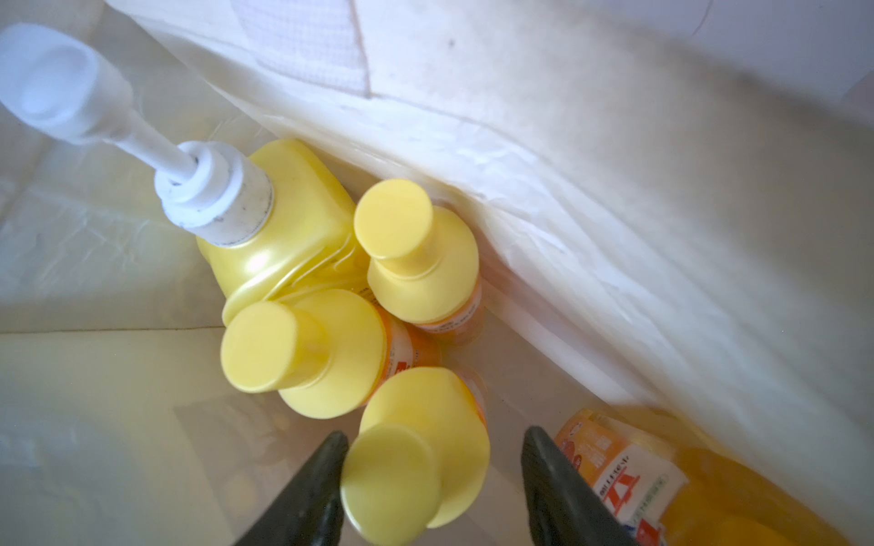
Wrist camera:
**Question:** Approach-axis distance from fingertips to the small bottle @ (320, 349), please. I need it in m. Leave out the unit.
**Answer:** 0.025

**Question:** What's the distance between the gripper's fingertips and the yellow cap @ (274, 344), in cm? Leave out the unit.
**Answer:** 6.0

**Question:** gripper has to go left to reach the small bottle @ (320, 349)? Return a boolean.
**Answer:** True

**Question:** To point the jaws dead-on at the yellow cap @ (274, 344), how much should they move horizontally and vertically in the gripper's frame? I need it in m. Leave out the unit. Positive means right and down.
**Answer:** [-0.053, -0.024]

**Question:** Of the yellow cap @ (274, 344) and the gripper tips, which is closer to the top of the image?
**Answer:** The yellow cap @ (274, 344)

